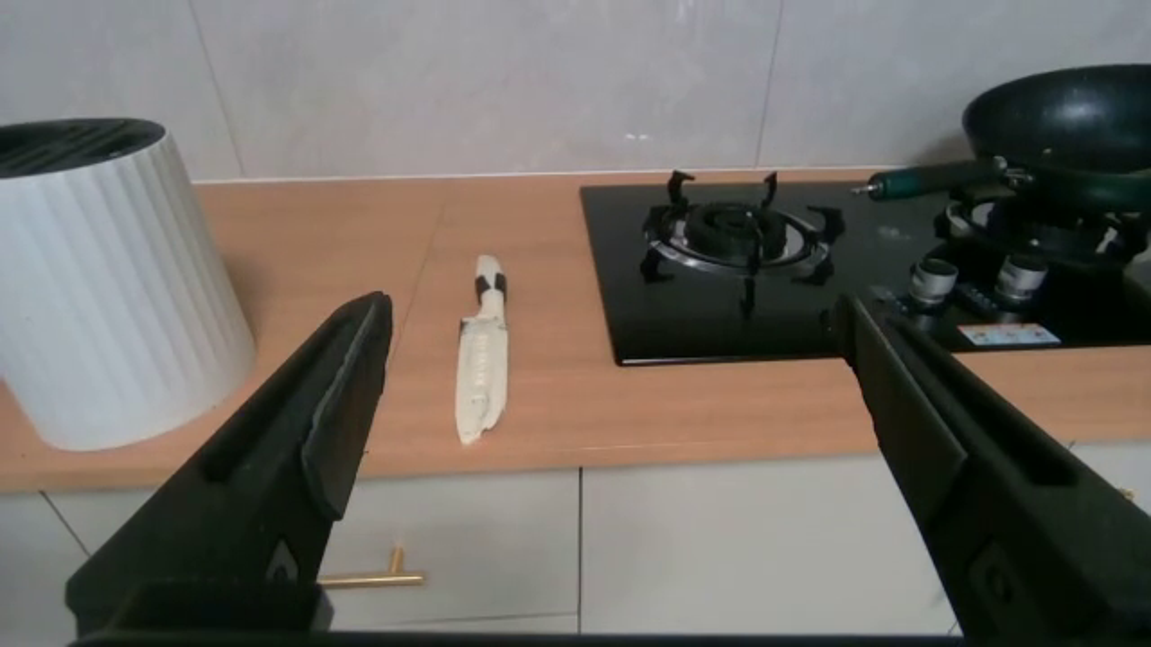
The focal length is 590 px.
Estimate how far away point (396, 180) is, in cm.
78.5
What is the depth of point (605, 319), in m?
0.522
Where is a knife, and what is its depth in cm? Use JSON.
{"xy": [481, 349], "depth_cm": 46.7}
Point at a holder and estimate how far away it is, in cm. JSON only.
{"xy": [99, 270], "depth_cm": 36.5}
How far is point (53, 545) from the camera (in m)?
0.460
